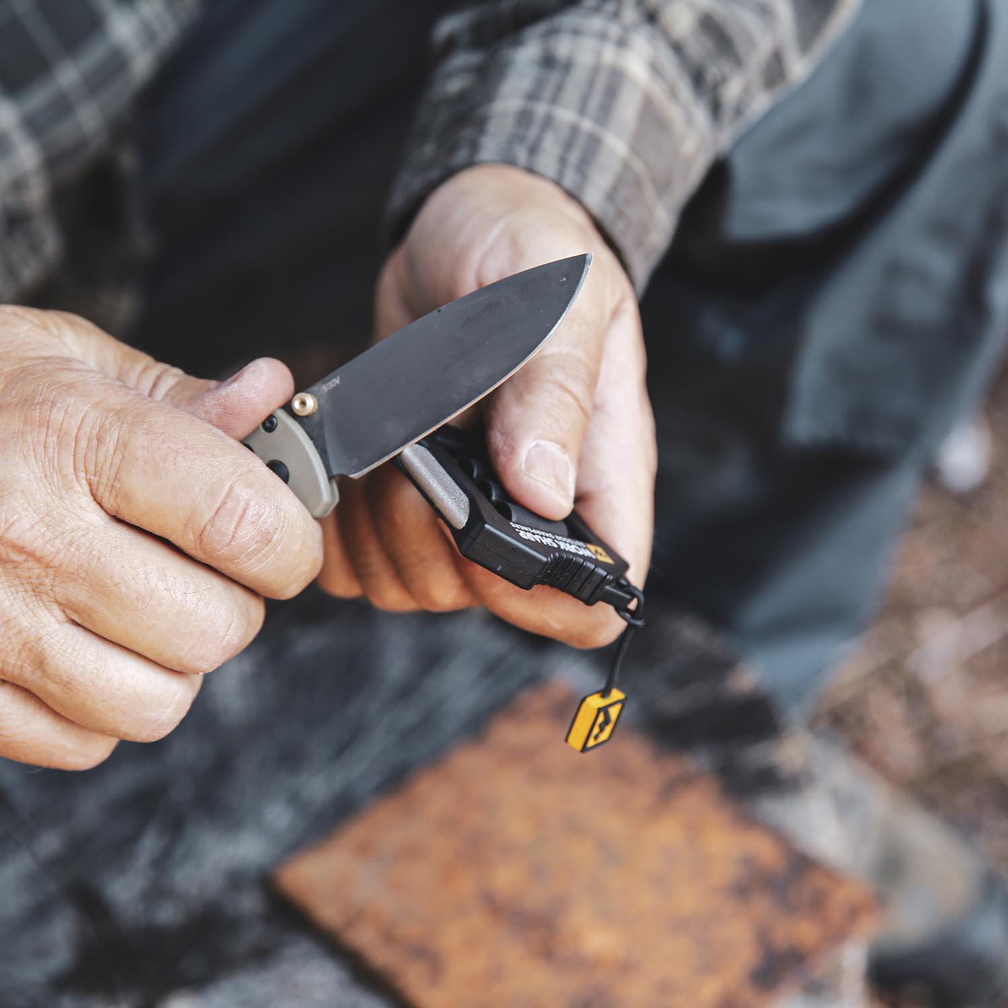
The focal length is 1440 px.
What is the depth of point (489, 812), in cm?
47.0
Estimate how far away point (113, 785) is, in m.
0.483
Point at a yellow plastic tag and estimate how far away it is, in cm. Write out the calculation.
Pixel: (595, 720)
Endpoints: (574, 748), (619, 689)
Size in the image = √((619 - 574)² + (748 - 689)²) = 74 px
Actual size ≈ 1.8 cm
Depth = focal length × actual size / size in the image = 1440 × 1.8 / 74 = 35.0 cm
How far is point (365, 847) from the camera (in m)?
0.455
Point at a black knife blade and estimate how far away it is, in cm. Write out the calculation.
Pixel: (414, 380)
Endpoints: (275, 471), (590, 265)
Size in the image = √((590 - 275)² + (471 - 265)²) = 376 px
Actual size ≈ 9.1 cm
Depth = focal length × actual size / size in the image = 1440 × 9.1 / 376 = 34.9 cm
